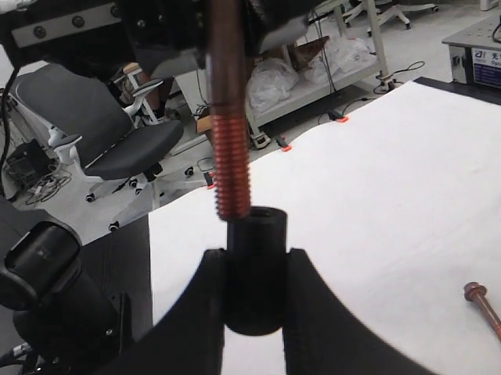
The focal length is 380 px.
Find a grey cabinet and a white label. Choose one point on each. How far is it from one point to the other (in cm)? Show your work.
Grey cabinet: at (470, 40), depth ≈ 72.3 cm
White label: at (485, 57), depth ≈ 69.4 cm
Gap in the image plane ≈ 4.2 cm
Depth gap = 72.3 − 69.4 = 2.9 cm
Straight-line distance = √(gap in the image plane² + depth gap²) = √(4.2² + 2.9²) = 5.1 cm
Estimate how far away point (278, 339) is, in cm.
39.3
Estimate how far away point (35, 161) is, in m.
3.45
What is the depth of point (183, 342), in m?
0.07
